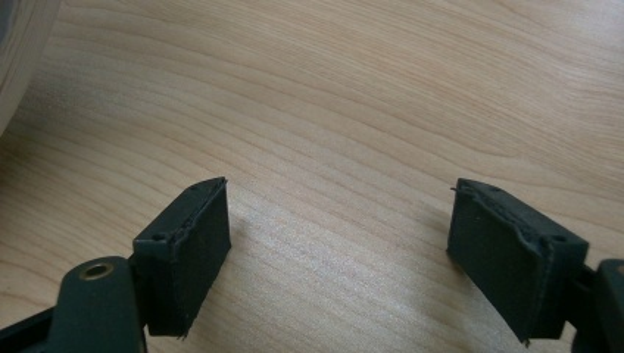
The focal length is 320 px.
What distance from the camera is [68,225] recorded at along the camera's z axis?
107 millimetres

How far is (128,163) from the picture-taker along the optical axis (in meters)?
0.118

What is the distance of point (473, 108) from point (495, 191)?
0.217ft

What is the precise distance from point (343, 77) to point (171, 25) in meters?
0.089

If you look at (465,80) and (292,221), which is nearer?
(292,221)

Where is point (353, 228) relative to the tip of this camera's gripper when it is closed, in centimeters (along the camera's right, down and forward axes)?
(0.5, 1.1, -0.5)

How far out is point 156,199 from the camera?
11.2 centimetres

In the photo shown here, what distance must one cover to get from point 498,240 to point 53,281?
0.126 m

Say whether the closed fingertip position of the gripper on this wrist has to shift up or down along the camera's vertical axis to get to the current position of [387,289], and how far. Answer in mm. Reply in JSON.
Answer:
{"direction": "down", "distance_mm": 28}

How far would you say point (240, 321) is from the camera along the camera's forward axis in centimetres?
9.4

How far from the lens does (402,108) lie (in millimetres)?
131

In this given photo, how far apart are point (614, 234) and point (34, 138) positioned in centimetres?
21.2

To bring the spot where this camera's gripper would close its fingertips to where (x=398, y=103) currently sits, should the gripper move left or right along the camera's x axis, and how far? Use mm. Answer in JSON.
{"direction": "right", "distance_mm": 27}

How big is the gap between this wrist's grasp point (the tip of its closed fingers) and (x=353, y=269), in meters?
0.026

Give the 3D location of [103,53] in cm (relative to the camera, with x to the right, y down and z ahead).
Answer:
(-9.6, -5.6, 14.6)

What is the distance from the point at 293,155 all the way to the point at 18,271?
0.096 meters

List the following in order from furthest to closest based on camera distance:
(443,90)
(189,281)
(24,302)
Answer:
(443,90) > (24,302) > (189,281)

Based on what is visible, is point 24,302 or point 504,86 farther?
point 504,86

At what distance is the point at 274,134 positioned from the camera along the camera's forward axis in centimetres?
12.5

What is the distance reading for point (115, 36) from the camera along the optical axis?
15.2 cm

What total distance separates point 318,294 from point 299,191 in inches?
1.38

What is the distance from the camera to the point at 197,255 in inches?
2.73

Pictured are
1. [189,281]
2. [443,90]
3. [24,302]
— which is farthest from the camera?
[443,90]

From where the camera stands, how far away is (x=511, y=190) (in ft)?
0.370

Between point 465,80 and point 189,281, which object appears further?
point 465,80

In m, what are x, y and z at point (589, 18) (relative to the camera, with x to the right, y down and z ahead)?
(0.136, -0.078, 0.156)

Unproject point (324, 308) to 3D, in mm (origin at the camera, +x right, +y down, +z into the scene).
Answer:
(4, 39, 95)
